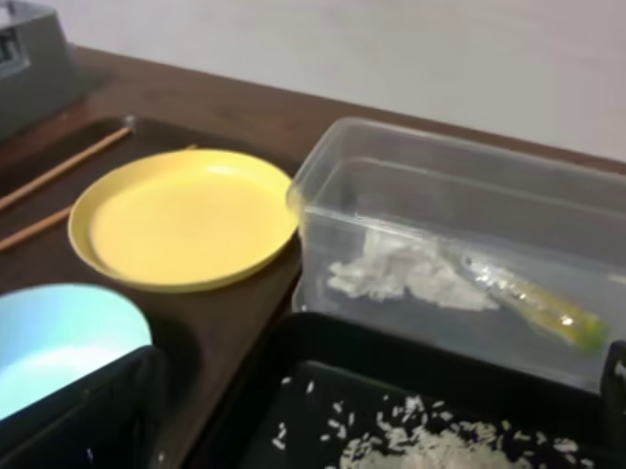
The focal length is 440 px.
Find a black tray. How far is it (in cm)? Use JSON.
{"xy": [362, 366], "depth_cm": 28.6}
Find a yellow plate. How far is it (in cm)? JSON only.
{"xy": [183, 221], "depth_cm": 38.4}
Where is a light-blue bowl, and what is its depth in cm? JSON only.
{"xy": [38, 337], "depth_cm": 26.2}
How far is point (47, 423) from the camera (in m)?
0.06
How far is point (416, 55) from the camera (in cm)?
56.9
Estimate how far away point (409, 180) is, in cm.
37.4
